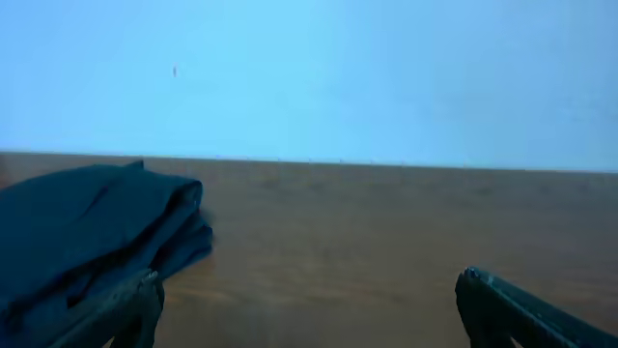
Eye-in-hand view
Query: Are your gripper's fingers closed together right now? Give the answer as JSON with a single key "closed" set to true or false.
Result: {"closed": false}
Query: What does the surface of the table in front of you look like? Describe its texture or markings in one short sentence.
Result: It is brown with a faint, blurry wood-like grain.
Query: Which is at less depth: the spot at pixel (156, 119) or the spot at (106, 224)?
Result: The spot at (106, 224)
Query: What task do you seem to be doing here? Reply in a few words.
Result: Handling or folding a cloth
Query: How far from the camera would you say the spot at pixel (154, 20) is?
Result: About 20.3 in
